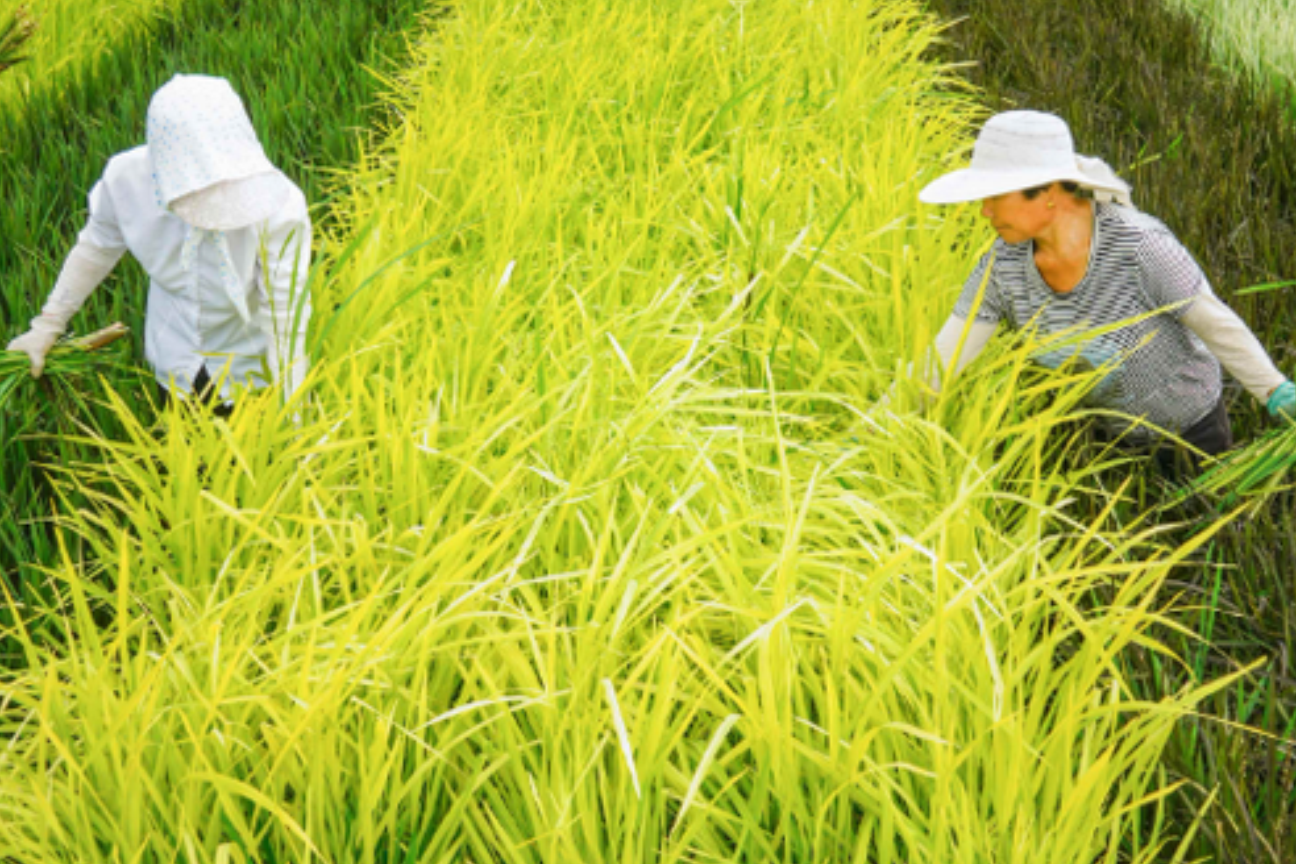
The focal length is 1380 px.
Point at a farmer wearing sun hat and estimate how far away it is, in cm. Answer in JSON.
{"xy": [1102, 291], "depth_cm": 256.5}
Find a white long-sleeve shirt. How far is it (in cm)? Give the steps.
Position in the image: (201, 283)
Endpoints: (101, 180), (304, 372)
Apparent span = √((304 - 101)² + (372 - 180)²) = 279 px
Real span ≈ 57.1 cm
Depth = focal length · real span / apparent span = 1380 · 57.1 / 279 = 282.4 cm
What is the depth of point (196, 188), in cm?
255.1
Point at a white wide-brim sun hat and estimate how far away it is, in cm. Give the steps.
Position in the image: (1026, 162)
Endpoints: (923, 188), (1112, 169)
Apparent span = √((1112 - 923)² + (188 - 169)²) = 190 px
Real span ≈ 32.6 cm
Depth = focal length · real span / apparent span = 1380 · 32.6 / 190 = 236.8 cm
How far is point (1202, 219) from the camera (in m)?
3.606
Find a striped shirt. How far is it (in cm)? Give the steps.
Position in the image: (1110, 317)
Endpoints: (991, 248), (1218, 378)
Apparent span = √((1218 - 991)² + (378 - 248)²) = 262 px
Real span ≈ 49.2 cm
Depth = focal length · real span / apparent span = 1380 · 49.2 / 262 = 259.1 cm
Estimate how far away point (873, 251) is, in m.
3.275
